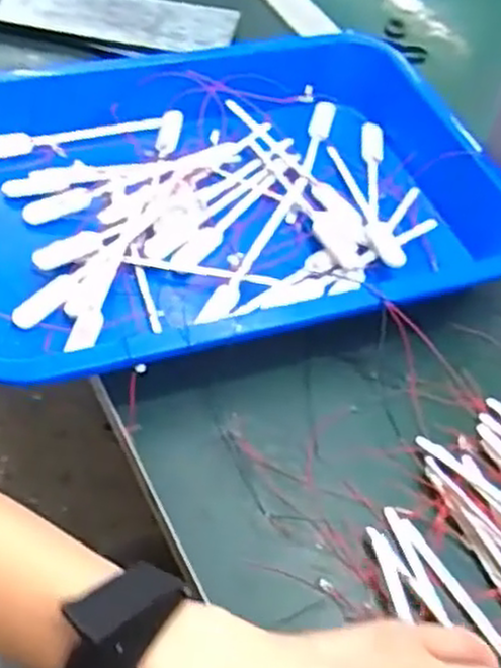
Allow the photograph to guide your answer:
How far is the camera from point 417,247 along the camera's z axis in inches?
19.93

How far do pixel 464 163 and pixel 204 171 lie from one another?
6.99 inches

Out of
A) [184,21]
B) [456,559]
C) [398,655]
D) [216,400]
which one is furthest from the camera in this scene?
[184,21]

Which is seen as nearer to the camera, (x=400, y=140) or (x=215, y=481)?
(x=215, y=481)

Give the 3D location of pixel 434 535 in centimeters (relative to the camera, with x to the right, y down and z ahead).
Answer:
(9.5, 10.5, 38.7)

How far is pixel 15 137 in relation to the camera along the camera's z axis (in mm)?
542

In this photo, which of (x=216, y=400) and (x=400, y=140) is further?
(x=400, y=140)

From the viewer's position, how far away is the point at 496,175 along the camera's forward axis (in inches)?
20.69

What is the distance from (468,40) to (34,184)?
1.765ft

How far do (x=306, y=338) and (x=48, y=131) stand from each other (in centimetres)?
24.6

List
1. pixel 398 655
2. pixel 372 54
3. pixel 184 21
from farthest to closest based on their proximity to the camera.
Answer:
pixel 184 21 → pixel 372 54 → pixel 398 655

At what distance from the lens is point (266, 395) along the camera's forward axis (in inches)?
17.24

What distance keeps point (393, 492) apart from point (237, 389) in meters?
0.106

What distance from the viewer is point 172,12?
26.06 inches

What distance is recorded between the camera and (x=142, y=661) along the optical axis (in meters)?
0.265

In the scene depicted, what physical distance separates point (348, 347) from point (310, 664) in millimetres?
227

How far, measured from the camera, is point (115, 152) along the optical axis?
1.778 feet

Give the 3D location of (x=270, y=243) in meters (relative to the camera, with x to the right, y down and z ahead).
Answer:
(0.013, -0.057, 0.496)

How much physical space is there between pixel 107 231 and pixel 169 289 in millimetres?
54

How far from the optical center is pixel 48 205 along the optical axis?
0.500m

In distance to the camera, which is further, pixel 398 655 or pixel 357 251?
pixel 357 251

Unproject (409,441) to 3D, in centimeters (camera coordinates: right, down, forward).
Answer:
(8.8, 6.1, 41.9)

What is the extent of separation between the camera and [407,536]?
1.266ft
